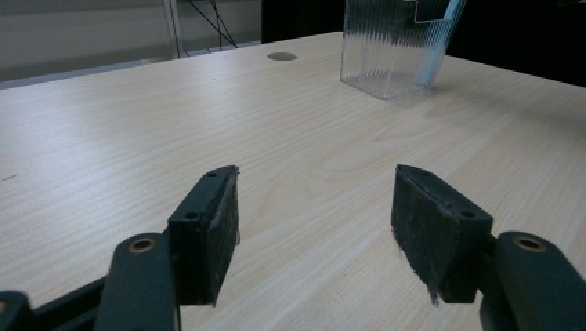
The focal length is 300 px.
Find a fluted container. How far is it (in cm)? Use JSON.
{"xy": [397, 31], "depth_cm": 30.0}
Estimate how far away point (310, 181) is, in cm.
21.8
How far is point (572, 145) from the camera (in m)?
0.288
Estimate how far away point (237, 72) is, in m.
0.407
